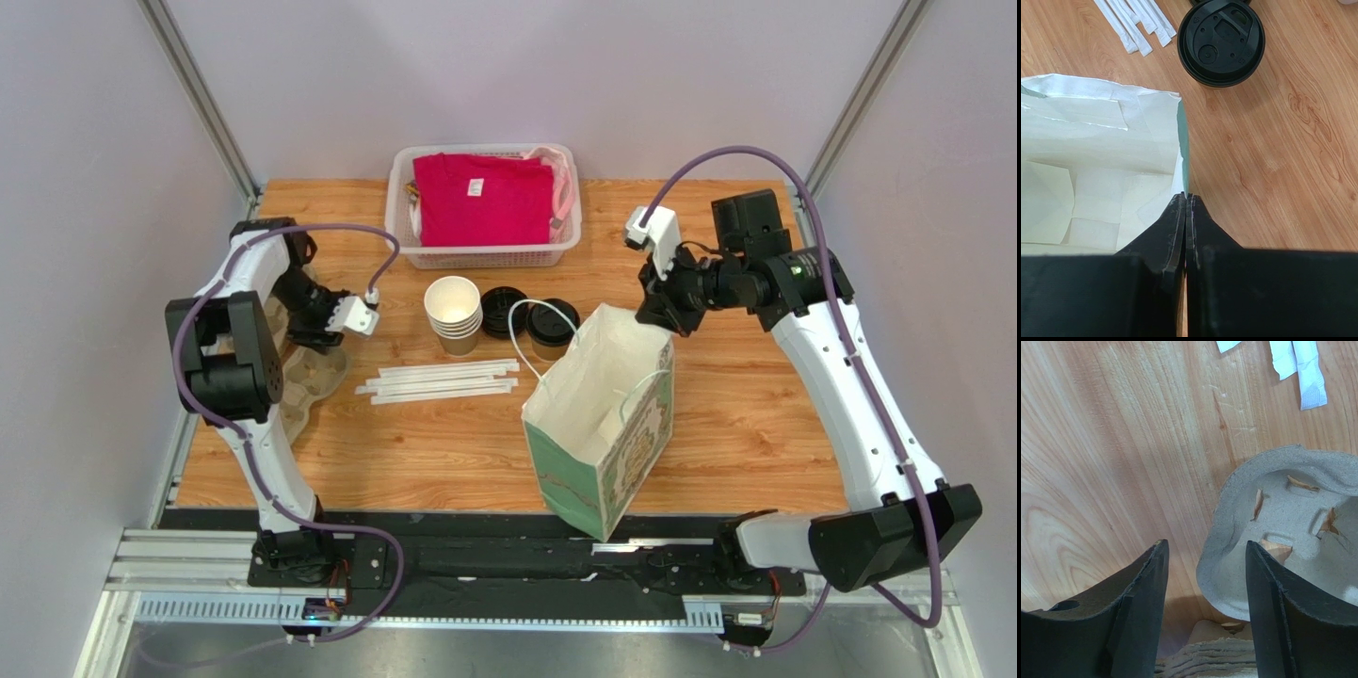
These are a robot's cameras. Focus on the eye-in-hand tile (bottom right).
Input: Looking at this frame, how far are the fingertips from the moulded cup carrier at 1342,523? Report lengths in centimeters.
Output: That's about 8.6 centimeters.
